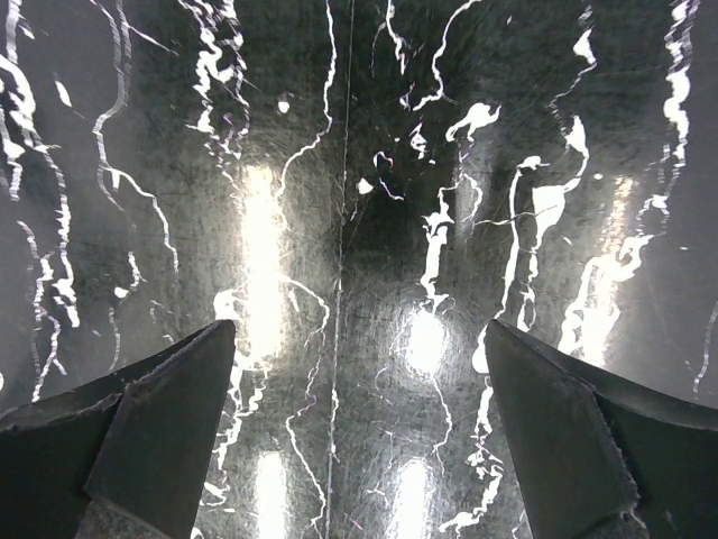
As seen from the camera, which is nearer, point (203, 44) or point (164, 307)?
point (203, 44)

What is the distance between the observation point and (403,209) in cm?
19.6

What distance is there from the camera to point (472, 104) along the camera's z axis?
0.181 metres

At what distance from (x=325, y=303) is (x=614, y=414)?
5.97 inches

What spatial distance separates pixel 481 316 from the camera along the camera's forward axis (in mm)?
206

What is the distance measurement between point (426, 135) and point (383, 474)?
17.6 centimetres

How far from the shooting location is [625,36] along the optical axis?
6.62 inches

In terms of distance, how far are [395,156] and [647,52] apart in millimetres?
105

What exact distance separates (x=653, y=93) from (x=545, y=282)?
8.6 centimetres

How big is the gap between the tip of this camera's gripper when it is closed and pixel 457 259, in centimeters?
7.2

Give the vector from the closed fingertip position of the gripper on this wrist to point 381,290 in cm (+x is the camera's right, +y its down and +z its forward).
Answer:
(1.0, -1.2, 5.9)

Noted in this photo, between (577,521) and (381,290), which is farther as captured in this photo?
(381,290)

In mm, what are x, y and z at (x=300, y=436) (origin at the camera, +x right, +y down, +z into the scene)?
(-34, 87, 236)

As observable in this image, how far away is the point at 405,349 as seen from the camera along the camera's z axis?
21.6cm

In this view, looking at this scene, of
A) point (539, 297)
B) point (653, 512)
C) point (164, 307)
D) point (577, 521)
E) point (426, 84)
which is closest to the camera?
point (653, 512)

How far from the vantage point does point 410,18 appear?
0.572 ft

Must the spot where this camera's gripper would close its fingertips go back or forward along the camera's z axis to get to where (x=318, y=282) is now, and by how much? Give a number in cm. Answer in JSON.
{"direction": "forward", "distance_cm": 6.1}

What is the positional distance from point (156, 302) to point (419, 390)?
0.460 ft

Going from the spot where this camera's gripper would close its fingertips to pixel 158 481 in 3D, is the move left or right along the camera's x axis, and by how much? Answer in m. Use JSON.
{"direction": "left", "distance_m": 0.043}

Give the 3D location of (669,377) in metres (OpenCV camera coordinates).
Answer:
(0.145, 0.049, 0.205)

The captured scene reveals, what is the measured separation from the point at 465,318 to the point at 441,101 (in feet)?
0.319

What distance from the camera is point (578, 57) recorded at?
0.172m

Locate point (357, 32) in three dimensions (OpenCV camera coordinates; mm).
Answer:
(-3, -99, 178)

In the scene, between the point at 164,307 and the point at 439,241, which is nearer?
the point at 439,241

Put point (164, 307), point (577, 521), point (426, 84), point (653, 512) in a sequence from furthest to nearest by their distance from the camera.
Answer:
1. point (164, 307)
2. point (426, 84)
3. point (577, 521)
4. point (653, 512)

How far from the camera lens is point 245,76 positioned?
0.187 meters

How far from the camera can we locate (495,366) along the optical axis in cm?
14.0
